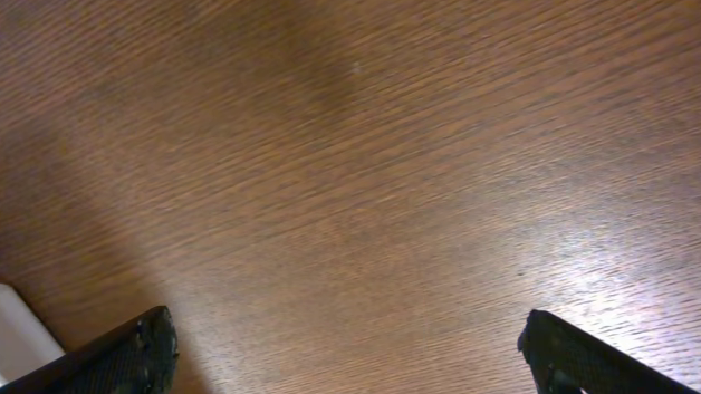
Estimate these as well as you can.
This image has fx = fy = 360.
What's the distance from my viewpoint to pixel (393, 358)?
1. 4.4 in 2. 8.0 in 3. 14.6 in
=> 2. 8.0 in
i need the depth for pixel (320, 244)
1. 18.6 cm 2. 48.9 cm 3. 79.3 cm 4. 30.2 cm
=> 1. 18.6 cm
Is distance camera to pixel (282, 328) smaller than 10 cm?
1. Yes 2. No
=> 2. No
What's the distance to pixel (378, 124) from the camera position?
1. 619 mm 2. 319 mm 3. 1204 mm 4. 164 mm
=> 4. 164 mm
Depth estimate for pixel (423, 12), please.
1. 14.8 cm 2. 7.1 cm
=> 1. 14.8 cm
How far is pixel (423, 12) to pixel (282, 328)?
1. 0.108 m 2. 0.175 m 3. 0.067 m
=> 2. 0.175 m
